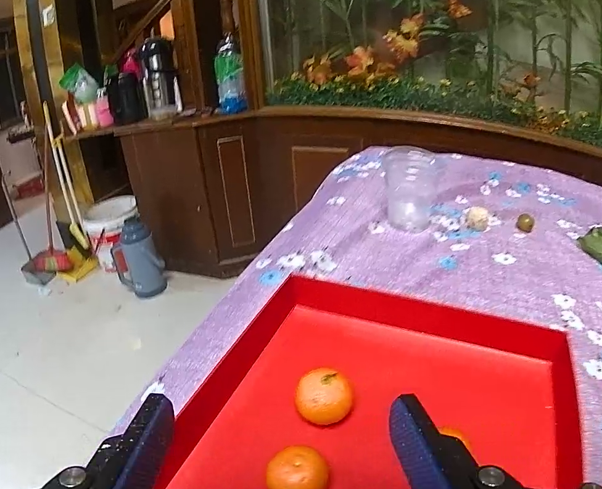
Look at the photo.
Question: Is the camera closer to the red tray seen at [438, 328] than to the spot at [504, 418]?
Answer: no

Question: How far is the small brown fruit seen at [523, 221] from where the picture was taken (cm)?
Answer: ~44.1 cm

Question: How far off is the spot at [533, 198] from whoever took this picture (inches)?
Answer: ~21.7 in

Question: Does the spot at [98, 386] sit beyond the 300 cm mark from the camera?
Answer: no

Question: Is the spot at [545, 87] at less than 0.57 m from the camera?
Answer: no

